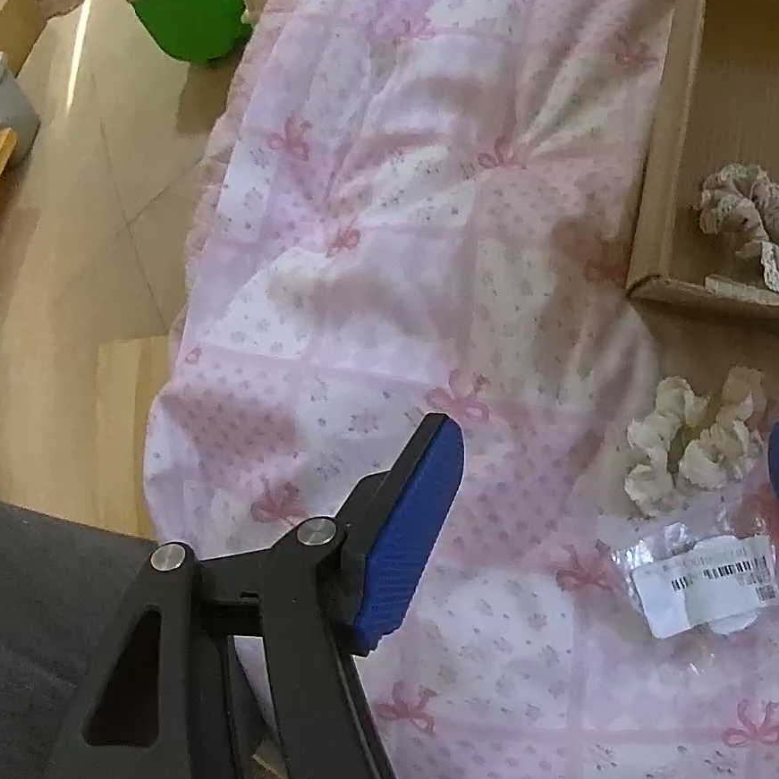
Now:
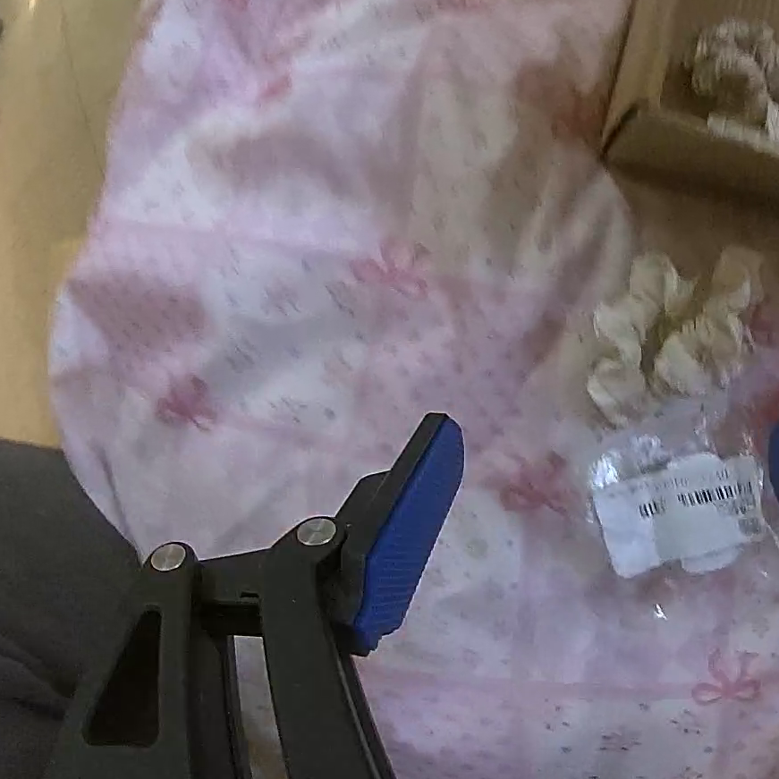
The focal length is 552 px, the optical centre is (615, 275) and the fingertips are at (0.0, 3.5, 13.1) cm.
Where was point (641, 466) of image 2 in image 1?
[672, 549]
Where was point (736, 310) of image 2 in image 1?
[742, 419]
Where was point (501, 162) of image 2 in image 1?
[545, 306]
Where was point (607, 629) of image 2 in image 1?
[648, 685]
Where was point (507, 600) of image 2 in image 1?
[563, 663]
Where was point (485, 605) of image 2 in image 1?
[544, 667]
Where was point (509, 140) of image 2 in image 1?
[550, 288]
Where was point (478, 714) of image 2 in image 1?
[538, 759]
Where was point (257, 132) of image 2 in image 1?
[333, 279]
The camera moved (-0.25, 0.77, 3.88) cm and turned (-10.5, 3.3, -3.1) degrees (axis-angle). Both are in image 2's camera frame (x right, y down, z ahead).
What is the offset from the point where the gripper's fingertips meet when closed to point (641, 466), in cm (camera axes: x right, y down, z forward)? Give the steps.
In image 1: (672, 549)
Lens distortion: too large to triangulate
Depth by eye ≈ 16.9 cm
Right of the camera ≈ 0.8 cm
Down from the camera ≈ 6.1 cm
Offset = (right, down, depth) - fingertips = (0.8, 6.1, 16.9) - (0.0, 3.5, 13.1) = (0.8, 2.6, 3.8) cm
Between the fingers? no
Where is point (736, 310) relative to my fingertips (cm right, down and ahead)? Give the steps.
In image 1: (742, 419)
Lens distortion: too large to triangulate
Depth by eye ≈ 15.4 cm
Right of the camera = (x - centre x) * depth / focal length = (736 - 615) * 15.4 / 552 = 3.4 cm
Down from the camera = (y - centre y) * depth / focal length = (310 - 275) * 15.4 / 552 = 1.0 cm
Offset = (right, down, depth) - fingertips = (3.4, 1.0, 15.4) - (0.0, 3.5, 13.1) = (3.4, -2.5, 2.3) cm
Between the fingers? no
